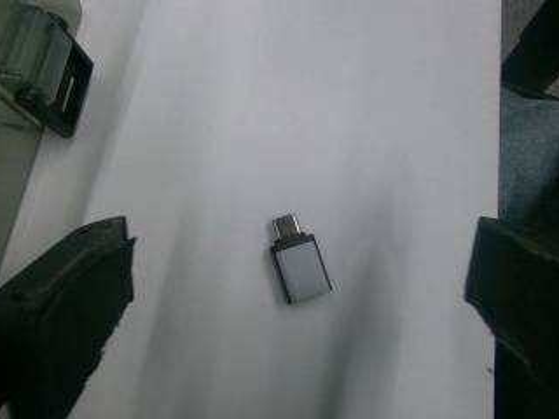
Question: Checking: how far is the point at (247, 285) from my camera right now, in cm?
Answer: 11.6 cm

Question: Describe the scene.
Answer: A small grey adapter with a metal connector lies on a white surface, between two dark gripper fingers. Part of a translucent case with a black latch shows at the top left. Past the right edge of the surface there is blue fabric and something dark.

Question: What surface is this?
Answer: A plain white tabletop

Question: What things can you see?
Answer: A small grey and black USB adapter, part of a clear or greenish case with a black latch, some blue fabric at the right, and two dark gripper fingers.

